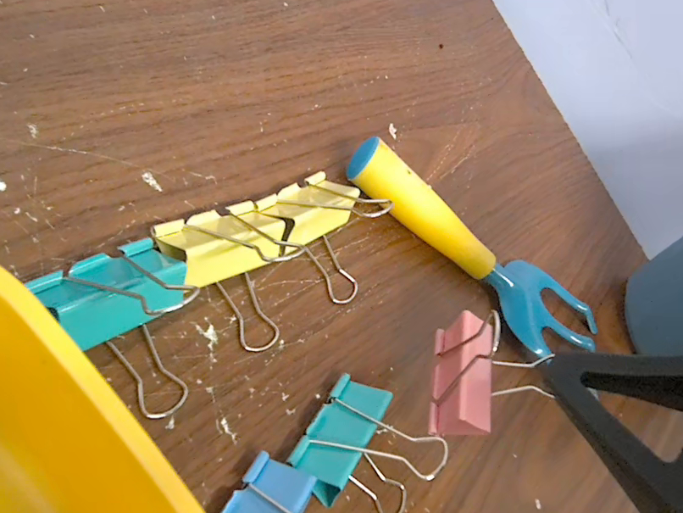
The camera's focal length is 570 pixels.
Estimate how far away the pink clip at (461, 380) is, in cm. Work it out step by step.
True size ~ 5.6 cm
Edge pixels: (459, 434), (465, 312)
Apparent size = sqrt((465 - 459)**2 + (434 - 312)**2) = 122 px
Depth = focal length * true size / apparent size = 570 * 5.6 / 122 = 26.2 cm
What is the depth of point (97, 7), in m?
0.257
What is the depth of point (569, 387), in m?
0.238
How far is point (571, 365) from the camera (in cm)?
24.4
